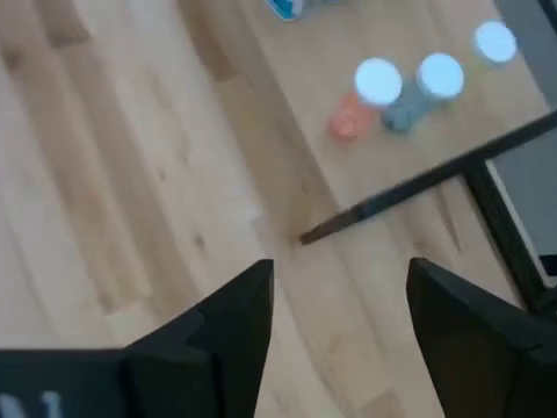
The breadth of the pale bluish cap at pixel (377, 80) is about 26 mm.
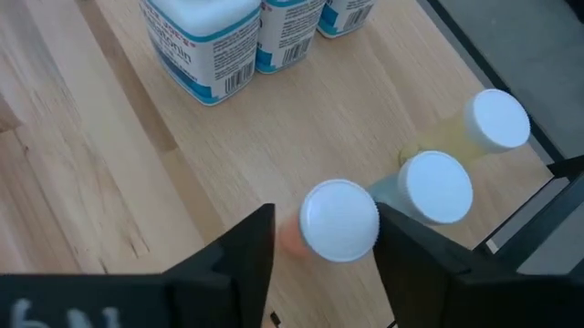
The breadth of the cap at pixel (339, 215) is about 25 mm.
